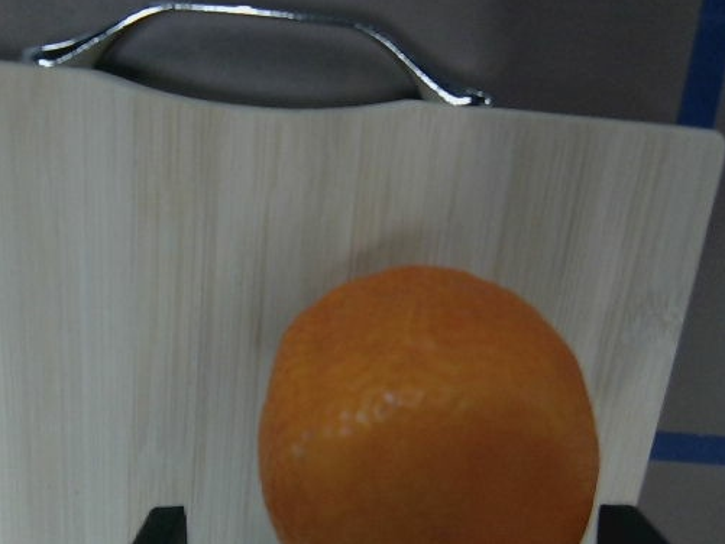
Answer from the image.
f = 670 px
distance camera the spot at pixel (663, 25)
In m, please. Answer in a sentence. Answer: The camera sees the spot at pixel (663, 25) at a depth of 0.168 m.
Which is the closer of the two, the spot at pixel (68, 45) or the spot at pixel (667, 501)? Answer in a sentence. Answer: Of the spot at pixel (68, 45) and the spot at pixel (667, 501), the lower depth value goes to the spot at pixel (68, 45).
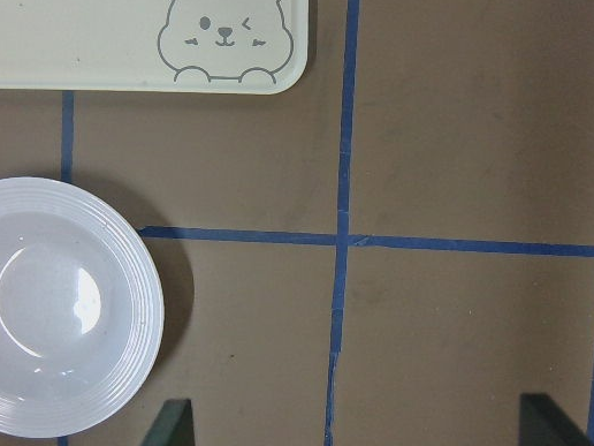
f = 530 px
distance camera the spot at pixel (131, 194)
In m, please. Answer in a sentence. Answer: The camera sees the spot at pixel (131, 194) at a depth of 0.479 m.
